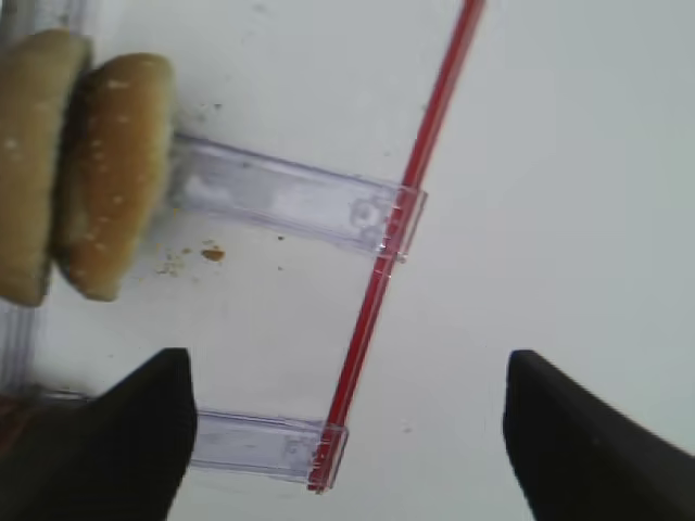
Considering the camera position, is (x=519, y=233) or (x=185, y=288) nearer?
(x=185, y=288)

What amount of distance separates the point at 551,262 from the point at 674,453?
22.6 cm

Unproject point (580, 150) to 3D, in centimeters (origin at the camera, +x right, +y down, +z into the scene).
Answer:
(11.9, -4.8, 27.6)

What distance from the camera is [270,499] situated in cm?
31.3

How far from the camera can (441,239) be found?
0.28m

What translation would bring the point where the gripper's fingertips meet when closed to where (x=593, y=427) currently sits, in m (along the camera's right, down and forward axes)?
(0.039, -0.004, -0.035)

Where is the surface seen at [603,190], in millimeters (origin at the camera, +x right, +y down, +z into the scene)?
(135, -29, 285)

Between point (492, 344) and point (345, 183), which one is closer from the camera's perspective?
point (345, 183)

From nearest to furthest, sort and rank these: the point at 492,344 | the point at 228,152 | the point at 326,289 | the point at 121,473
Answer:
the point at 121,473 → the point at 228,152 → the point at 326,289 → the point at 492,344

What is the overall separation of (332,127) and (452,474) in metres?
0.22

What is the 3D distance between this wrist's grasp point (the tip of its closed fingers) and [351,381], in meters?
0.18

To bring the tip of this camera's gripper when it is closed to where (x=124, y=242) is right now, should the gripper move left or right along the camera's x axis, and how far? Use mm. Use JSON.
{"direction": "left", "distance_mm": 71}

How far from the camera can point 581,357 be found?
31.7 cm

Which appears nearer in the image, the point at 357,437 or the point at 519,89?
the point at 519,89

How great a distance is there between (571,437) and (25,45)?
0.17 meters

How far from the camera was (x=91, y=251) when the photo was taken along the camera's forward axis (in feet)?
0.55

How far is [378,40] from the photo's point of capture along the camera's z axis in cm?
24.3

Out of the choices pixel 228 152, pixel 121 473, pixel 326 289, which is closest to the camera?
pixel 121 473

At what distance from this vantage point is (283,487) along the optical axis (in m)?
0.31

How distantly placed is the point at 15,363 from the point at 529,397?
0.840ft

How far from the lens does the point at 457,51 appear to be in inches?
9.87

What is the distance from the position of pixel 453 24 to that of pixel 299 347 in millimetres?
179

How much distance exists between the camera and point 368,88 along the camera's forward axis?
0.25 meters

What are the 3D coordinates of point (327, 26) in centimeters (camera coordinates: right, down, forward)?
(-1.0, -9.7, 23.8)

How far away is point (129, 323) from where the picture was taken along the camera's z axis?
0.27 metres

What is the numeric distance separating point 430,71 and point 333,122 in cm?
5.2

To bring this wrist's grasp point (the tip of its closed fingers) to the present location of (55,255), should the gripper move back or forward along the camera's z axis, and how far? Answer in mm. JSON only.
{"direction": "forward", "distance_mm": 50}
